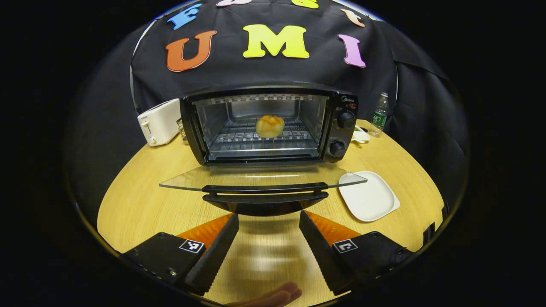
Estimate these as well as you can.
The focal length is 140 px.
In terms of distance to the camera, which is greater: the white toaster seen at 160,121 or the electric oven seen at 345,134?
My answer is the white toaster.

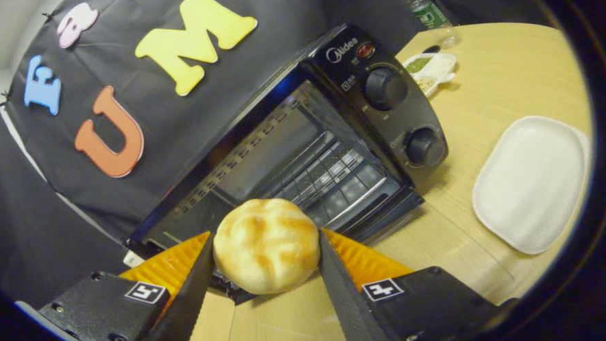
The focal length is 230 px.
In terms of distance to the camera, which is greater: the bun seen at 267,245 or the spot at pixel 415,245?
My answer is the spot at pixel 415,245.

